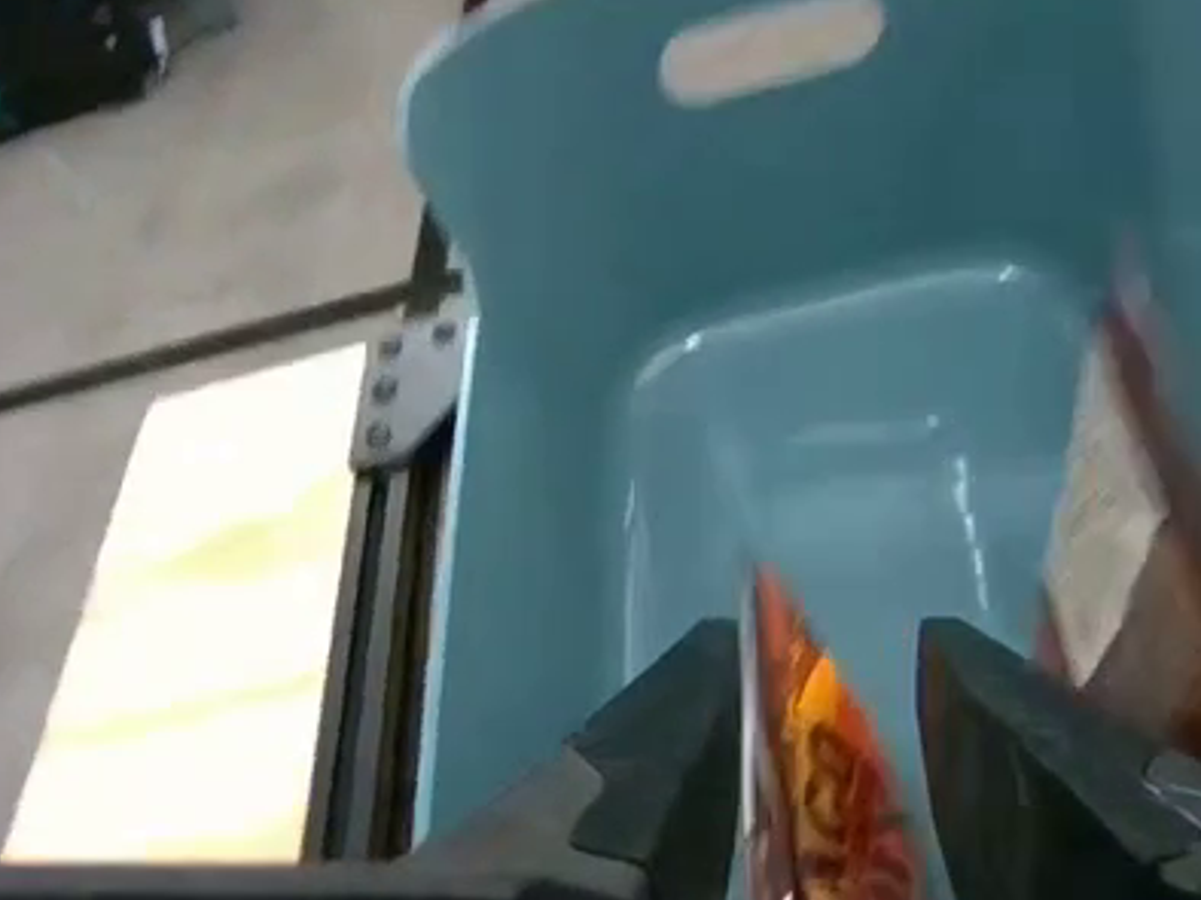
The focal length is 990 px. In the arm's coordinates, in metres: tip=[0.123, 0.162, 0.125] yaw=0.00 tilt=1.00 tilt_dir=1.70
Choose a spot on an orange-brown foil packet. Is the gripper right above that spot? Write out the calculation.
Orange-brown foil packet: pixel (818, 813)
Where the gripper would land: (860, 752)
Offset right in the image ≈ -0.006 m
Offset up in the image ≈ -0.008 m
Image right, in the arm's axes = (cos(yaw), sin(yaw)) = (cos(0.00), sin(0.00)) = (1.000, 0.000)
Image up, in the arm's axes = (-sin(yaw), cos(yaw)) = (0.000, 1.000)
Move = offset right × image right + offset up × image up = -0.006 × (1.000, 0.000) + (-0.008) × (0.000, 1.000) = (-0.006, -0.008) m
Target = tip + move = (0.123, 0.162) + (-0.006, -0.008) = (0.117, 0.154) m
Length of the move = √((-0.006)² + (-0.008)²) = 0.010 m
Lined up (within 0.02 m)? 0.010 < 0.02, so yes
